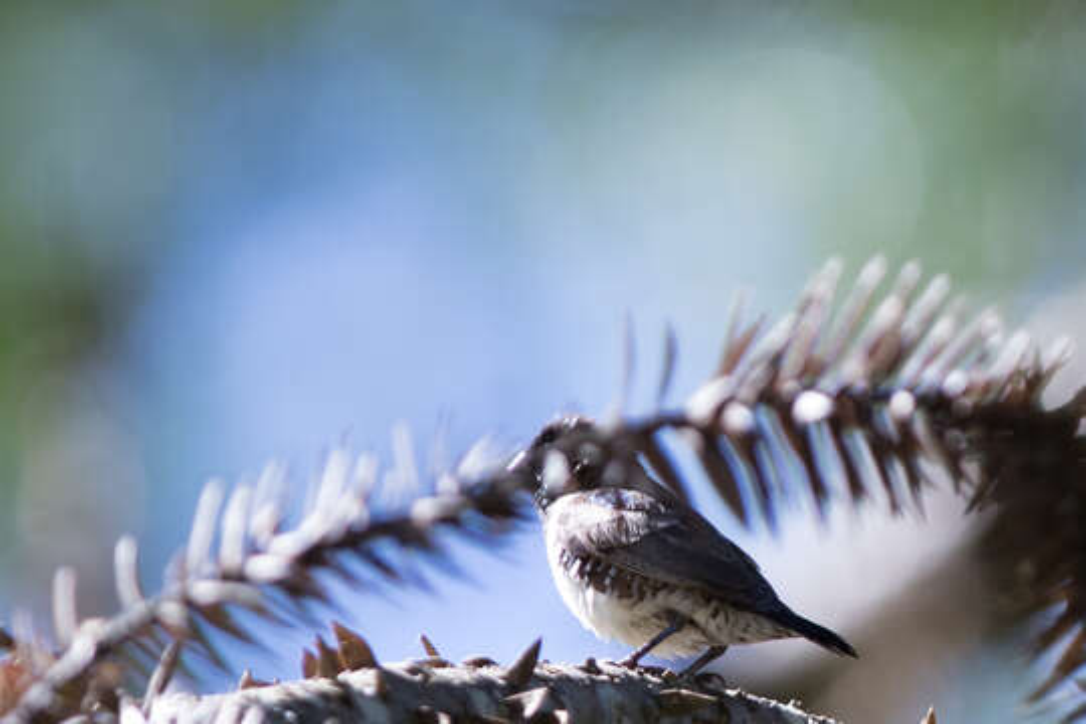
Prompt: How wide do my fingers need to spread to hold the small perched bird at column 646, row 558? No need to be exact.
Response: Just about 4 cm.

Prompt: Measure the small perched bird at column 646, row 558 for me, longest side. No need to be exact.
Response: Around 9 cm long.

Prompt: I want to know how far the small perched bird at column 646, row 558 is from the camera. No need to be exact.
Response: I'd say 49 cm.

